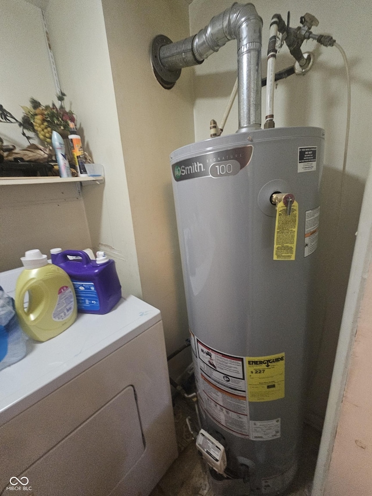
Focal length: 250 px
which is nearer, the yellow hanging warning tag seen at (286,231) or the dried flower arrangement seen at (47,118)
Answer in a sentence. Between the yellow hanging warning tag seen at (286,231) and the dried flower arrangement seen at (47,118), the one that comes first in depth is the yellow hanging warning tag.
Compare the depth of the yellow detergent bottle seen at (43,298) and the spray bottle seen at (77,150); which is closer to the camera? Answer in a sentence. Depth-wise, of the yellow detergent bottle seen at (43,298) and the spray bottle seen at (77,150), the nearer is the yellow detergent bottle.
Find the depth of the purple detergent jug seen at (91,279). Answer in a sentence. The purple detergent jug seen at (91,279) sits 93.0 centimetres from the camera.
